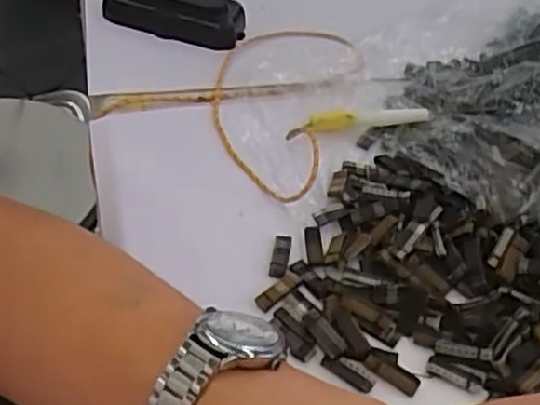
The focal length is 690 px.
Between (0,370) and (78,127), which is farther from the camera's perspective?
(78,127)

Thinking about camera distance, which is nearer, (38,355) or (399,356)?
(38,355)

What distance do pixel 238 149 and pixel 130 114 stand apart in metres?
0.078

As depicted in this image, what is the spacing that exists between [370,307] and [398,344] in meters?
0.025

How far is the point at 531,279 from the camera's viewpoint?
37.4 cm

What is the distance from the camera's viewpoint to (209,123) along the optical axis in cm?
47.8

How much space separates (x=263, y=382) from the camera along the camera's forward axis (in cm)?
27.2

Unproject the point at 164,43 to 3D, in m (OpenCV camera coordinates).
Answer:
(-0.084, -0.127, 0.555)

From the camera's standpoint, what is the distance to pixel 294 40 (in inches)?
21.56

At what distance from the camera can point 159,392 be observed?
27.5 centimetres

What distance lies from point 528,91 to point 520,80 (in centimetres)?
1.1

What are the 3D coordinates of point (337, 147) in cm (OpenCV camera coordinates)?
(4.6, -3.7, 46.9)

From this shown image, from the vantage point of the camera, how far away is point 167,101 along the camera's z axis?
489mm

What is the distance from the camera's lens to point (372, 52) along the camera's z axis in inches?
20.82

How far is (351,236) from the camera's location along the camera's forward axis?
40.6 cm

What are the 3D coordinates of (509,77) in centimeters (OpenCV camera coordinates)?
(17.0, -8.8, 48.4)

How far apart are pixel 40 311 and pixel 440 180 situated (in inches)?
9.90

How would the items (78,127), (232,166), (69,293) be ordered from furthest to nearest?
(78,127), (232,166), (69,293)

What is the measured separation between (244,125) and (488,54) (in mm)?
195

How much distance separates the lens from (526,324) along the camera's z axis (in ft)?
1.166

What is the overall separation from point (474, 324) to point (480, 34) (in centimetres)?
26.2

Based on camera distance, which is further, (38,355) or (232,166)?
(232,166)

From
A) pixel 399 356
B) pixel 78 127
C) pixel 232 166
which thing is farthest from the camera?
pixel 78 127
